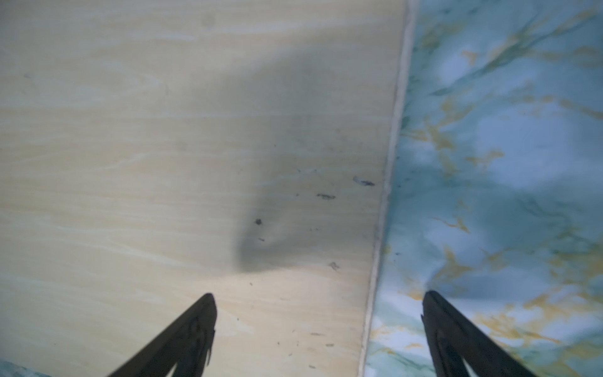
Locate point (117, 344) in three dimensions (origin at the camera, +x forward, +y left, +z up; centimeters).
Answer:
(15.9, 14.8, -11.2)

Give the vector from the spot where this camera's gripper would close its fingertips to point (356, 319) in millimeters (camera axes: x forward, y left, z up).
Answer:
(12, -21, -13)

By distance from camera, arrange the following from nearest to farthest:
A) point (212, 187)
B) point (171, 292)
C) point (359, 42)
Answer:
1. point (359, 42)
2. point (212, 187)
3. point (171, 292)

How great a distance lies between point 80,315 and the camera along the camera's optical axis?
0.509ft

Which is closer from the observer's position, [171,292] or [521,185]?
[521,185]

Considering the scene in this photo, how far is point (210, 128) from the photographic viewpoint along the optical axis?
0.285 ft

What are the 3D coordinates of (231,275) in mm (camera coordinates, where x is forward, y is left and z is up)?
(112, 43, -45)

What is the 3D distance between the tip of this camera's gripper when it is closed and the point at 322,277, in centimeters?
1.2

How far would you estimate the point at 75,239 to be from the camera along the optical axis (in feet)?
0.417

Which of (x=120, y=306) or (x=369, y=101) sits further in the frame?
(x=120, y=306)

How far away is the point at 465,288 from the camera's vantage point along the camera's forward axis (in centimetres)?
9.6

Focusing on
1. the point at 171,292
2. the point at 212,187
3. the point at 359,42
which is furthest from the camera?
the point at 171,292

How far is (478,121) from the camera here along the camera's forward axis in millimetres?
75

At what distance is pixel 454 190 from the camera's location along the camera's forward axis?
0.274ft

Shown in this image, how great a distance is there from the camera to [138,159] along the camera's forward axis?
99 mm

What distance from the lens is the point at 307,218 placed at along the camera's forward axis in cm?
9.2

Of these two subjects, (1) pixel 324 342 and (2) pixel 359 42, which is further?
(1) pixel 324 342

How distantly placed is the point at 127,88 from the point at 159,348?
0.309 feet

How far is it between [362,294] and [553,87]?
0.332 ft

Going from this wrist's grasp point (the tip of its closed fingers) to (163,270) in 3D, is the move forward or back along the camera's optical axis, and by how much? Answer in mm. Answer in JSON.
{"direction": "forward", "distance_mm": 26}

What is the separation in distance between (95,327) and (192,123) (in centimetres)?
18.1

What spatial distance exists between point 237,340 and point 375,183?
124mm

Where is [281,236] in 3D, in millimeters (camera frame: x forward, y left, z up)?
(98, 15, -23)

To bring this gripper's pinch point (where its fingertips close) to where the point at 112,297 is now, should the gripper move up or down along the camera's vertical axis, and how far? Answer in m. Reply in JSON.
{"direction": "down", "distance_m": 0.019}

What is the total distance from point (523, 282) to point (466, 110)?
75 millimetres

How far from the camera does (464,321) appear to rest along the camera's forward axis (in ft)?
0.233

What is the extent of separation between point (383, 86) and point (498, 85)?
1.47 inches
